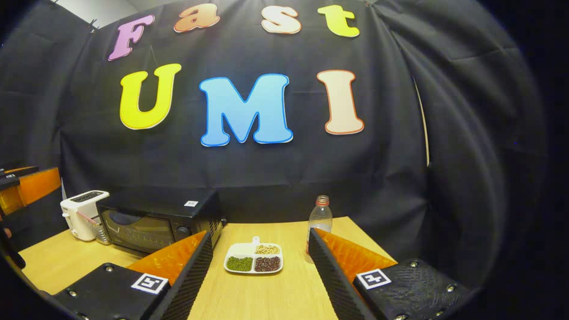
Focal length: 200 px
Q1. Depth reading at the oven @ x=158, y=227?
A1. 37.6 cm.

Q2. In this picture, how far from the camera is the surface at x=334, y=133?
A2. 73.3 cm.

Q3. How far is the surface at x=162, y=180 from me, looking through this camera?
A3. 67.6 cm.

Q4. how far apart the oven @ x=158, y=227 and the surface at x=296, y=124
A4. 60.1 cm.

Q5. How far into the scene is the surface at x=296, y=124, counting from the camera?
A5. 72.1 cm.

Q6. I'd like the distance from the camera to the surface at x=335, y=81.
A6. 72.4 cm.

